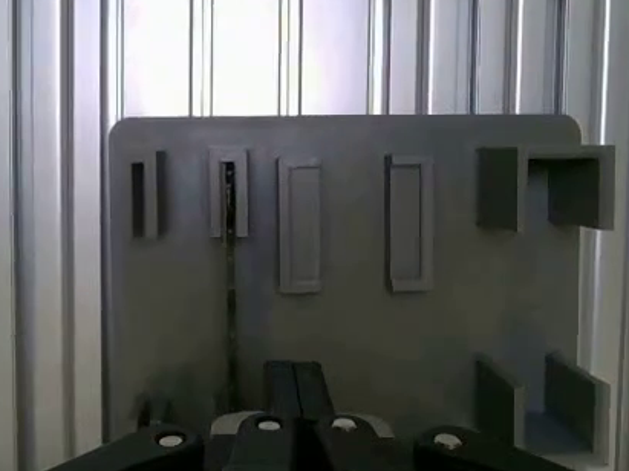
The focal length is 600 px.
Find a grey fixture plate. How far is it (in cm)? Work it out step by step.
Position in the image: (372, 276)
Endpoints: (111, 277), (578, 273)
Span in pixels = sqrt((578 - 111)**2 + (277 - 273)**2) = 467 px
Real span ~ 20.8 cm
Distance from the camera = focal length * real span / span in pixels = 600 * 20.8 / 467 = 26.7 cm
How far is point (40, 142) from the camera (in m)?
0.267
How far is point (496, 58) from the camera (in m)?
0.270
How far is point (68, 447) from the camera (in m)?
0.272
